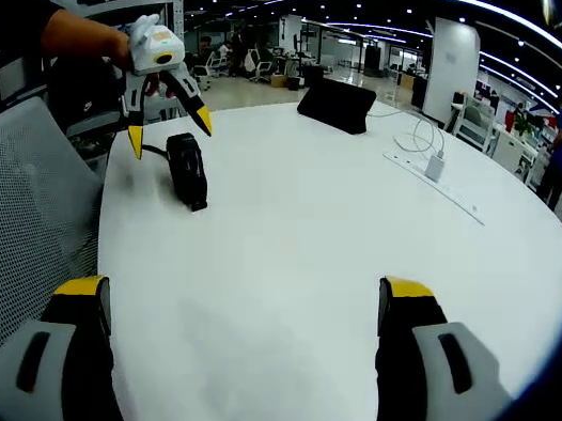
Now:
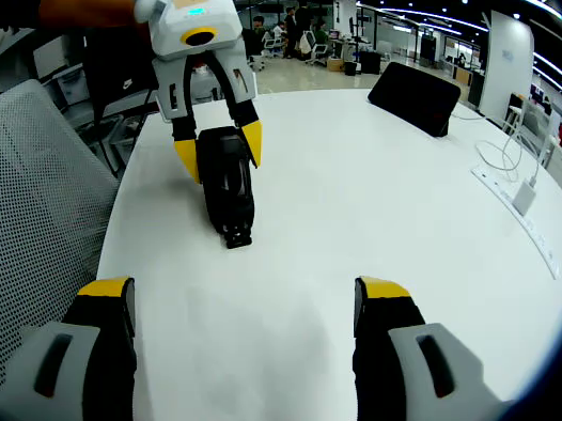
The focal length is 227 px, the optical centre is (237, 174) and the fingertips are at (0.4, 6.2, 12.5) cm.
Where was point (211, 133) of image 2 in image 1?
[174, 138]
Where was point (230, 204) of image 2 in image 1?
[191, 184]
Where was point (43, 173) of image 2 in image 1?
[38, 181]
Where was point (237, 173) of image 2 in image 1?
[195, 159]
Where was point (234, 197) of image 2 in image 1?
[194, 176]
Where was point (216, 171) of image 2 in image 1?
[181, 160]
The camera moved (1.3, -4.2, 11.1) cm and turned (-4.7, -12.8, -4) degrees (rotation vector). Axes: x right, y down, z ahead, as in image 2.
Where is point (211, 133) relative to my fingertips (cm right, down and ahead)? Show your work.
Match in image 1: (174, 138)
Lens distortion: too large to triangulate
Estimated depth ≈ 20.4 cm
Right of the camera = (x - centre x) * depth / focal length = (211 - 237) * 20.4 / 227 = -2.3 cm
Down from the camera = (y - centre y) * depth / focal length = (133 - 174) * 20.4 / 227 = -3.7 cm
From the fingertips = (right, down, depth) - fingertips = (-2.3, -3.7, 20.4) - (0.4, 6.2, 12.5) = (-2.7, -9.9, 7.9) cm
Is that point where the fingertips would close? no
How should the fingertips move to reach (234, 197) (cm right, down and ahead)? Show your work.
Match in image 1: (194, 176)
Lens distortion: small
With the camera's turn undone = (194, 176) rotated by (4.7, 12.8, 4) degrees = (246, 156)
Shift in y = 156 - 197 = -41 px
Pixels from centre = 156 - 174 = -18 px
Depth = (focal length * move down - pixels from centre * move ahead) / shift = (227 * (-4.2) - (-18) * 11.1) / (-41) = (-953.4 - (-199.8)) / (-41) = -753.6 / (-41) = 18.4 cm
Right of the camera = (x - centre x) * depth / focal length = (234 - 237) * 18.4 / 227 = -0.2 cm
Down from the camera = (y - centre y) * depth / focal length = (197 - 174) * 18.4 / 227 = 1.9 cm
From the fingertips = (right, down, depth) - fingertips = (-0.2, 1.9, 18.4) - (0.4, 6.2, 12.5) = (-0.6, -4.3, 5.9) cm
Is that point where the fingertips would close? no
